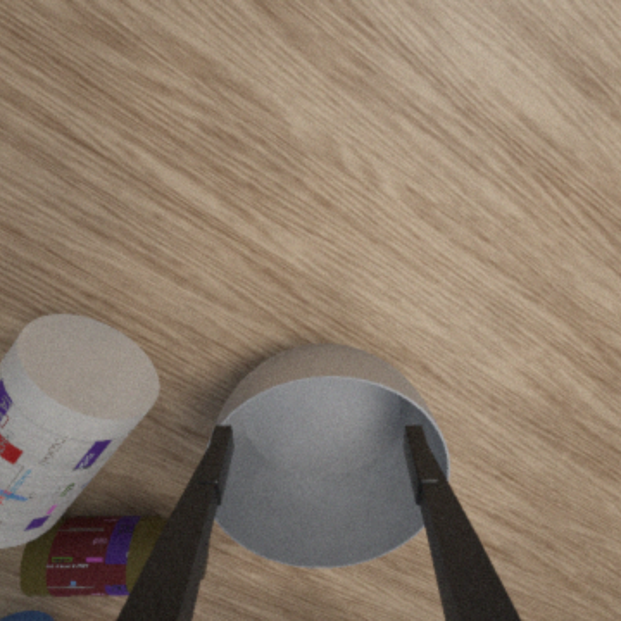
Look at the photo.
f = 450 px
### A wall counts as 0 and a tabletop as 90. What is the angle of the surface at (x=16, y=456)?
86°.

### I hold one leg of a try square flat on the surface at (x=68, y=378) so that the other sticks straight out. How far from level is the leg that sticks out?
0°.

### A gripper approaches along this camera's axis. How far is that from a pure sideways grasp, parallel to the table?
67°.

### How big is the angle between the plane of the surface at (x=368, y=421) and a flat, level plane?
0°.

